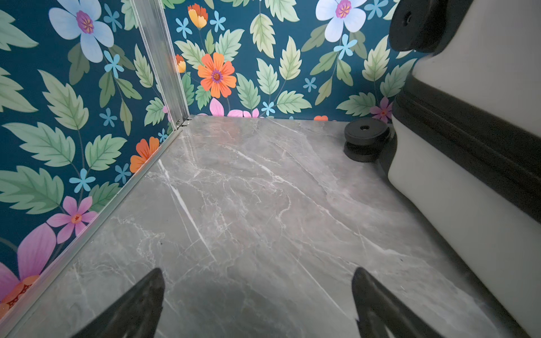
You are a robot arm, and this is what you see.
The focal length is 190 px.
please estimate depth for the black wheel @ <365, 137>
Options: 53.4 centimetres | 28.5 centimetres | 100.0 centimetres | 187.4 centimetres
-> 28.5 centimetres
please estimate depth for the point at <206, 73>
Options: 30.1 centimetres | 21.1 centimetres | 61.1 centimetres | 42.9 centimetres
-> 42.9 centimetres
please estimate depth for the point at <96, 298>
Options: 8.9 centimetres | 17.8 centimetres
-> 17.8 centimetres
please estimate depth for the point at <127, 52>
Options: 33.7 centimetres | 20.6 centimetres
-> 33.7 centimetres
